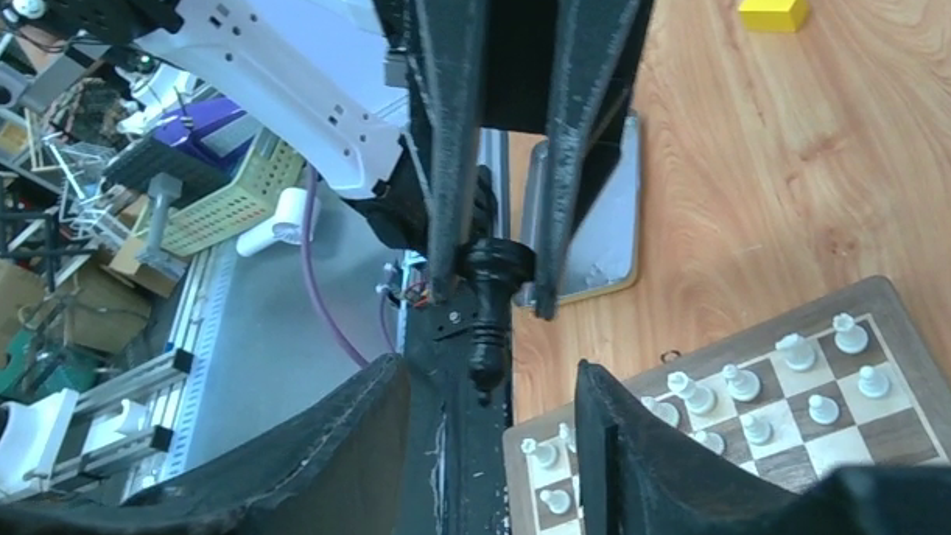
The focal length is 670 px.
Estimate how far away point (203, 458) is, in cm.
78.4
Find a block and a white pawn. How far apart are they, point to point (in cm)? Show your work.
Block: pixel (772, 10), depth ≈ 56.5 cm
White pawn: pixel (740, 378), depth ≈ 41.2 cm
Offset in the image plane ≈ 30.4 cm
Depth offset = 56.5 − 41.2 = 15.3 cm
Straight-line distance = √(offset in the image plane² + depth offset²) = √(30.4² + 15.3²) = 34.0 cm
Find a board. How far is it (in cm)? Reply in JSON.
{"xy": [909, 426], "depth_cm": 36.1}
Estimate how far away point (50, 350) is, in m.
2.73
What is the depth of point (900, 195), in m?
0.45
